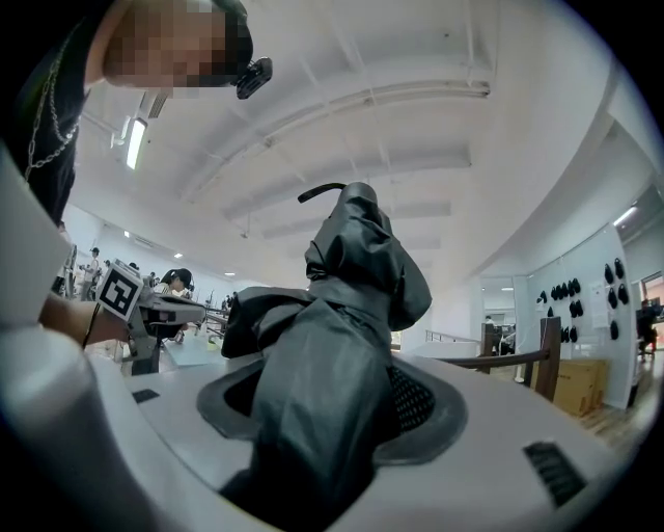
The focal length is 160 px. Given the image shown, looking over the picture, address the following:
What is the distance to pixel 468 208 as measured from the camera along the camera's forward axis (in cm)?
206.7

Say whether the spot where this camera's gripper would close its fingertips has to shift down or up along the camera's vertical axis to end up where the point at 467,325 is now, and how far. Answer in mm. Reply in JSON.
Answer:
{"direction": "down", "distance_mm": 1184}

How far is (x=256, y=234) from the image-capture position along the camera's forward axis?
4.805 metres

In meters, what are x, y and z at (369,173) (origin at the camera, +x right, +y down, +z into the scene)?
(0.609, -1.532, 2.281)

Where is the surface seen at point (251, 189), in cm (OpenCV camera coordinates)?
(-167.5, -162.0, 285.4)

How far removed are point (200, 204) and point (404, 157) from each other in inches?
176.50

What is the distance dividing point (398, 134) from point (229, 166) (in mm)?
2618

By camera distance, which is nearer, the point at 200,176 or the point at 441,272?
the point at 200,176

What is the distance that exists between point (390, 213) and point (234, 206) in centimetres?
375.4

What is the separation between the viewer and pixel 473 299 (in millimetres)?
2560

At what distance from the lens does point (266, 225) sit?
172.67 inches

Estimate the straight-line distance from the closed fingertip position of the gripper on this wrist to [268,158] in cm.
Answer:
292.7

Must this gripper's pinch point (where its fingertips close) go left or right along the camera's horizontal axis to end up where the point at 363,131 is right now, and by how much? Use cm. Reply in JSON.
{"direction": "right", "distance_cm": 42.4}

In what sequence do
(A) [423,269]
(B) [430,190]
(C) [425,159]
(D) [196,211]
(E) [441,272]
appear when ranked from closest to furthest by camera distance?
1. (C) [425,159]
2. (B) [430,190]
3. (D) [196,211]
4. (E) [441,272]
5. (A) [423,269]

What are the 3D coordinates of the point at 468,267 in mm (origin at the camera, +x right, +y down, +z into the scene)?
(2528, -1, 2375)

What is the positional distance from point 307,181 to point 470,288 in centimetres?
391.6

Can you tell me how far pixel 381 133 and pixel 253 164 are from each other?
2.087 metres

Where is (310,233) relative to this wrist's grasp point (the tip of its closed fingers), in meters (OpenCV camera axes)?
(-0.615, -1.044, 4.337)

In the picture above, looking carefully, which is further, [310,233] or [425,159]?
[310,233]

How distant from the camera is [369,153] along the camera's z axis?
6.628 ft

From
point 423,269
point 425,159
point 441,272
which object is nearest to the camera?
point 425,159

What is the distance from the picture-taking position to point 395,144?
1.805 meters

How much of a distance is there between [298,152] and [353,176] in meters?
0.971

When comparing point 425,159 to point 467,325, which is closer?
point 425,159

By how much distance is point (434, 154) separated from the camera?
1787mm

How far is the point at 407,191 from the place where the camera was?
2.677 m

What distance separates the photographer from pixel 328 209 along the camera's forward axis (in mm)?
3518
